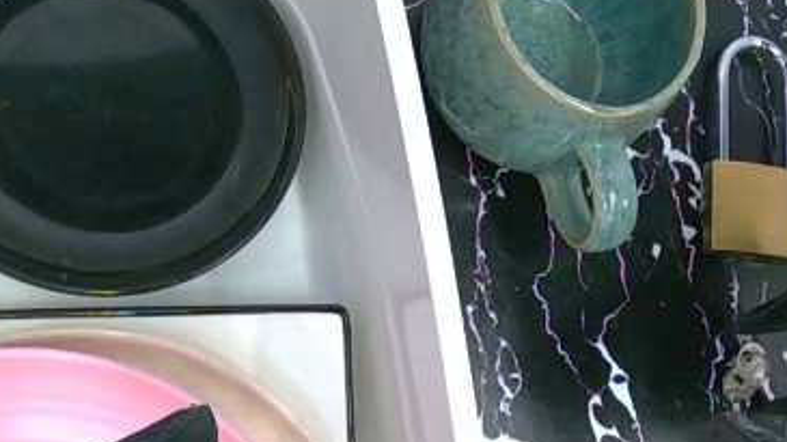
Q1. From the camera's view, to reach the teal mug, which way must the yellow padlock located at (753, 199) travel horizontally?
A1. left

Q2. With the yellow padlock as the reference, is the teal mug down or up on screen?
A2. up

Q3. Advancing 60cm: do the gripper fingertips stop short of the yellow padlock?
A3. No.

